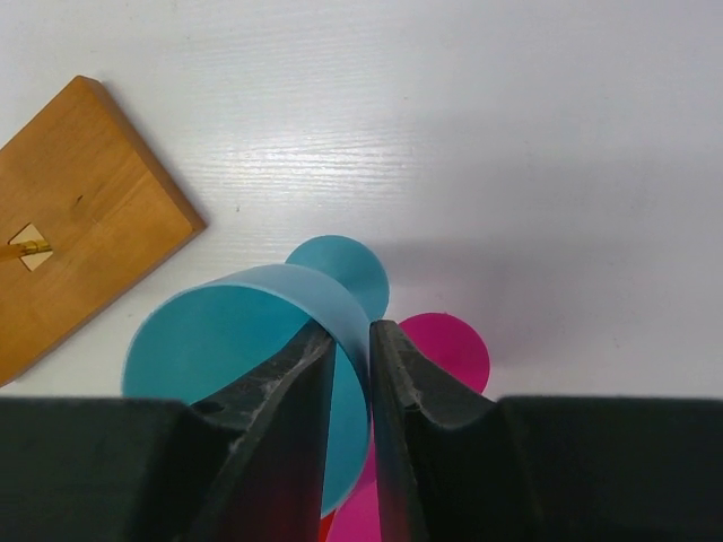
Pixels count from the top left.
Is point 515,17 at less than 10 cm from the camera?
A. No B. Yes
A. No
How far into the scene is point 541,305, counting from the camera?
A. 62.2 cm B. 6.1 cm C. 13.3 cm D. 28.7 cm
D. 28.7 cm
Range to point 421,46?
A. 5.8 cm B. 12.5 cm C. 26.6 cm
C. 26.6 cm
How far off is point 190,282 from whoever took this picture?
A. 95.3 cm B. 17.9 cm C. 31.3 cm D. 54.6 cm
C. 31.3 cm
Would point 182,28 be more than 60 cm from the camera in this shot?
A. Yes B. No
B. No
